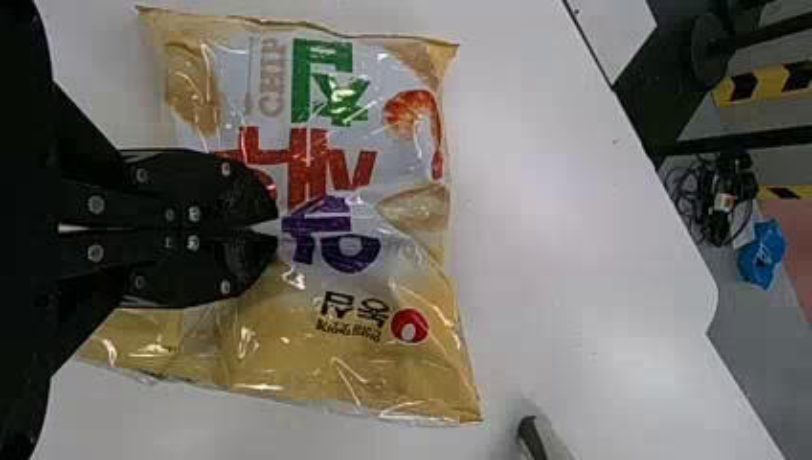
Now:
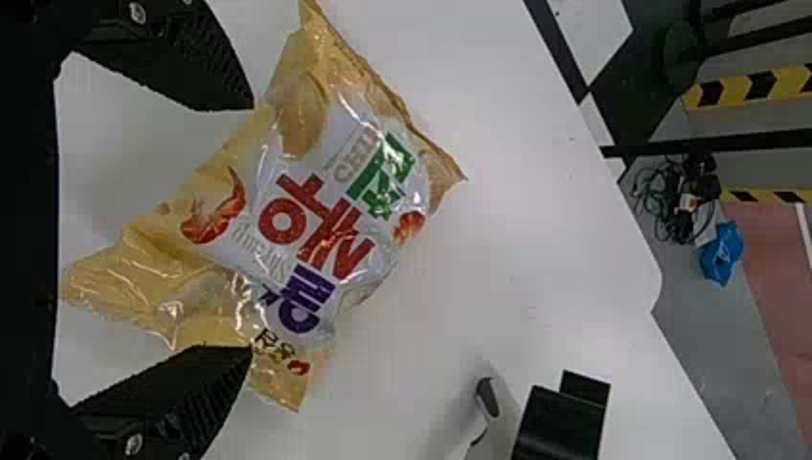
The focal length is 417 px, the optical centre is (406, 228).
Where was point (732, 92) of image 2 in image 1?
[767, 84]
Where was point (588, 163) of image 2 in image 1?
[635, 169]
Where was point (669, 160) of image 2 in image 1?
[700, 158]
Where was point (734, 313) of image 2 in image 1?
[778, 318]
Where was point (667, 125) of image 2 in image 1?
[696, 122]
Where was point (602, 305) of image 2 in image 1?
[654, 327]
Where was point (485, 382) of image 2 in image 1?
[528, 422]
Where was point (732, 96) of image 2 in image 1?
[767, 88]
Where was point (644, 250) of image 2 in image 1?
[698, 262]
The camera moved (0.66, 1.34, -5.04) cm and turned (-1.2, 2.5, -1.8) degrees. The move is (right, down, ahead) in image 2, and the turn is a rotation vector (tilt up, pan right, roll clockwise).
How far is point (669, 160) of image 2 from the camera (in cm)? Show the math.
Same point in image 1: (700, 158)
Lens distortion: small
With the camera's turn undone = (700, 158) rotated by (1.2, -2.5, 1.8) degrees = (677, 160)
Disparity in x = 677 - 669 = 8 px, too small to triangulate
Depth by eye: about 200.4 cm
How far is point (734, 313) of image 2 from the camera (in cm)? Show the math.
Same point in image 1: (778, 318)
Lens distortion: small
With the camera's turn undone = (778, 318) rotated by (1.2, -2.5, 1.8) degrees = (742, 317)
Disparity in x = 742 - 734 = 8 px, too small to triangulate
Depth by eye: about 261.2 cm
